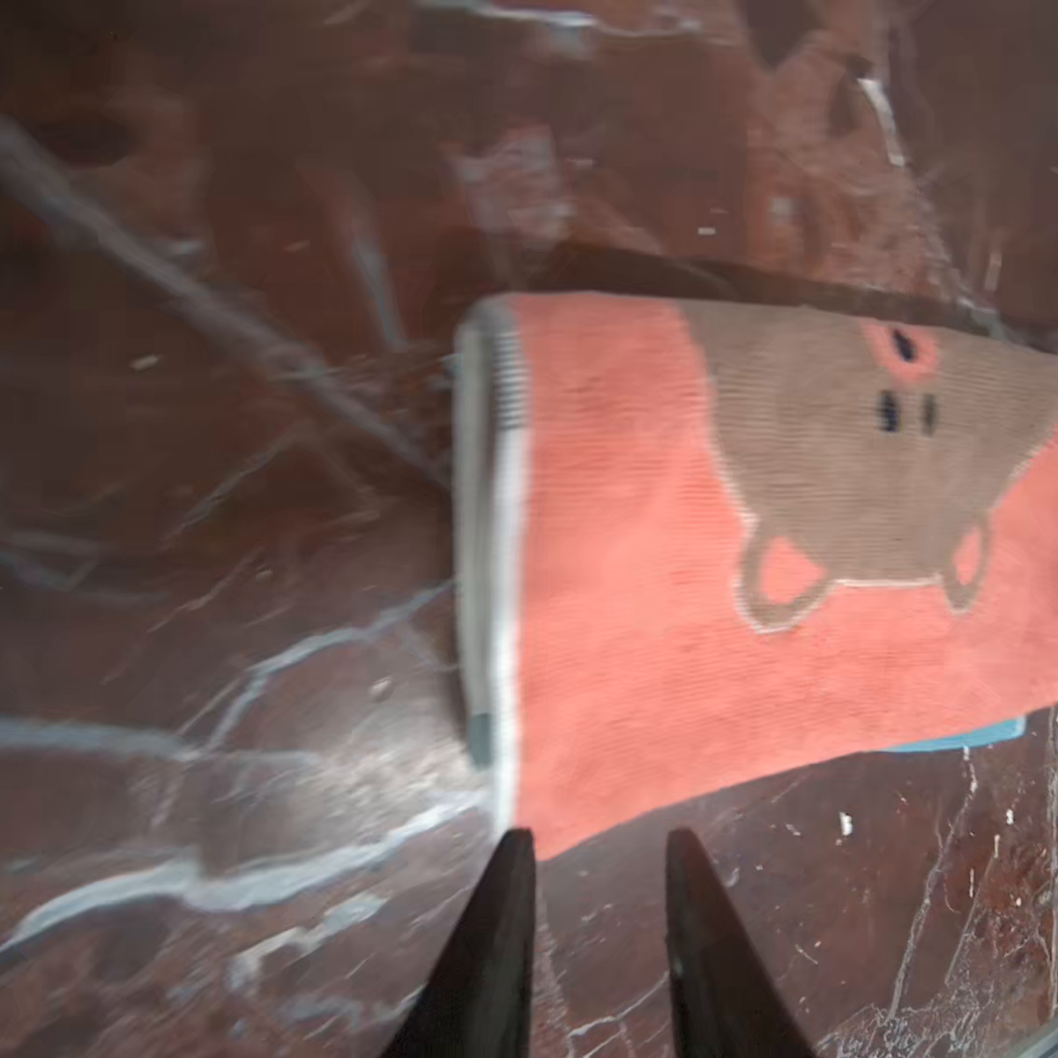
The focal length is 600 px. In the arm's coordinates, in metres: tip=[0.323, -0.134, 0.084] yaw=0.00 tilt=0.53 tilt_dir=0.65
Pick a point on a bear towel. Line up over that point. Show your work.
Bear towel: pixel (768, 569)
Where the gripper would land: (505, 729)
Gap right in the picture ≈ 0.076 m
Gap up in the picture ≈ 0.028 m
Picture right, in the arm's axes = (cos(yaw), sin(yaw)) = (cos(0.00), sin(0.00)) = (1.000, 0.000)
Picture up, in the arm's axes = (-sin(yaw), cos(yaw)) = (0.000, 1.000)
Move = gap right × picture right + gap up × picture up = 0.076 × (1.000, 0.000) + 0.028 × (0.000, 1.000) = (0.076, 0.028) m
New position = tip + move = (0.323, -0.134) + (0.076, 0.028) = (0.399, -0.106) m
Length of the move = √(0.076² + 0.028²) = 0.081 m
Lined up before moving (within 0.02 m)? 0.081 ≥ 0.02, so no
